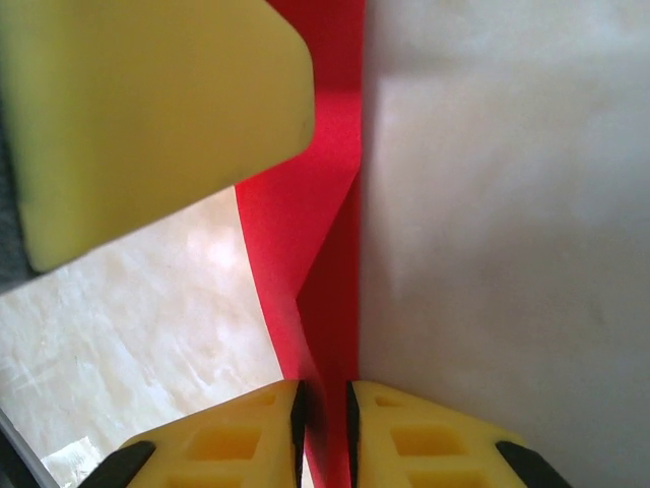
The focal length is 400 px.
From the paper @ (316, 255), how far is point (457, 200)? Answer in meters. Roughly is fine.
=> 0.03 m
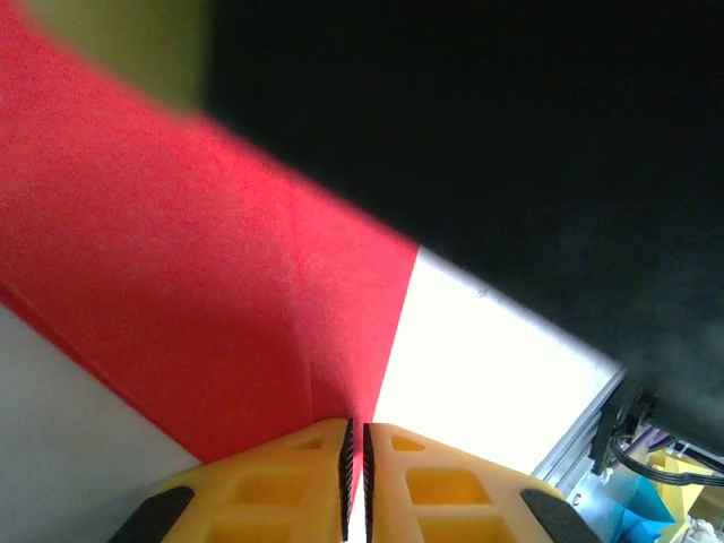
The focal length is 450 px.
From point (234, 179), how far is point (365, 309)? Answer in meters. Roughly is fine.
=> 0.04 m
